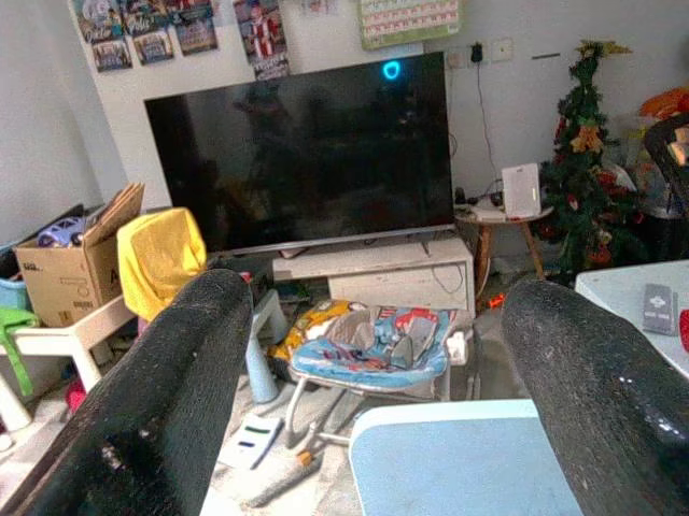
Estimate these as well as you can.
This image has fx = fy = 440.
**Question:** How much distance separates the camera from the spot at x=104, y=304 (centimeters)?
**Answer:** 137.0

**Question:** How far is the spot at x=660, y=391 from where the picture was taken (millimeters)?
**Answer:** 61

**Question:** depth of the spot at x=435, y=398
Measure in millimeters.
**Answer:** 1013

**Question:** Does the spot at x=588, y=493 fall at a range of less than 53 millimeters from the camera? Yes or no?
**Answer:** No

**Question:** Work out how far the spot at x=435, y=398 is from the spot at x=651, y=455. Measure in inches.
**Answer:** 39.9

